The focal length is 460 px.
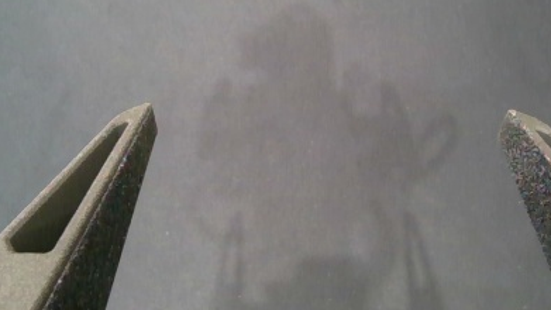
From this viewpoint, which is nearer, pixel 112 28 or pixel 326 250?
pixel 326 250

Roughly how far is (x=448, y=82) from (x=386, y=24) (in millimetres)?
56

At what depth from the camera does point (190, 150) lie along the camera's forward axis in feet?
0.972

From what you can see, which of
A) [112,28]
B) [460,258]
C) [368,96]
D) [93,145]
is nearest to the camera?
[93,145]

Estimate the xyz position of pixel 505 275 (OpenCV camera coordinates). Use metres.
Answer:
(0.135, 0.071, 0.266)

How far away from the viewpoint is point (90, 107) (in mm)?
307

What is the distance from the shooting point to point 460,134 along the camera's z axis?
0.282 meters

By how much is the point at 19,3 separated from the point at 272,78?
192mm

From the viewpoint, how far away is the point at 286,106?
0.295 metres

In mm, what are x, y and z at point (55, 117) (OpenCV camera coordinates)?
(-146, -25, 308)

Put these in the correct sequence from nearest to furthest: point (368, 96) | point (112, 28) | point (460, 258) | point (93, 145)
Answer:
point (93, 145)
point (460, 258)
point (368, 96)
point (112, 28)

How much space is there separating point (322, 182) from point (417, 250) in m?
0.070

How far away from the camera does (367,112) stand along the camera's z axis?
290 millimetres

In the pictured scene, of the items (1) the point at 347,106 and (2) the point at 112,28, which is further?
(2) the point at 112,28

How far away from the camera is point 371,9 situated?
30.2cm

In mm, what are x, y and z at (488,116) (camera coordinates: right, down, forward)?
(134, -24, 282)

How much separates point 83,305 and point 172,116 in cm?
22.8

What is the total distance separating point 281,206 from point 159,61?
128mm

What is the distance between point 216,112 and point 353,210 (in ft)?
0.353

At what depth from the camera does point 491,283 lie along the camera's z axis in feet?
0.871

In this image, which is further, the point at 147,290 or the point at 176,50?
the point at 176,50

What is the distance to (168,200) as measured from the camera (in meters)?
0.292

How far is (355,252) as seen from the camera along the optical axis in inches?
10.86
